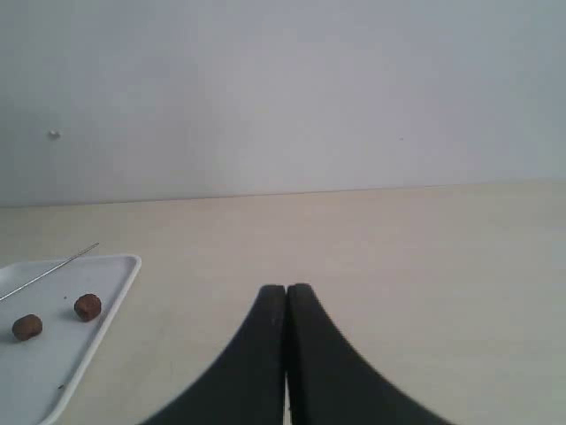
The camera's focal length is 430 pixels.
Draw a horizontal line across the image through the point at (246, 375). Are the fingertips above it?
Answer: yes
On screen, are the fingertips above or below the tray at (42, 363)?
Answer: above
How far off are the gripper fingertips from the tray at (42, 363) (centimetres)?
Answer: about 37 cm
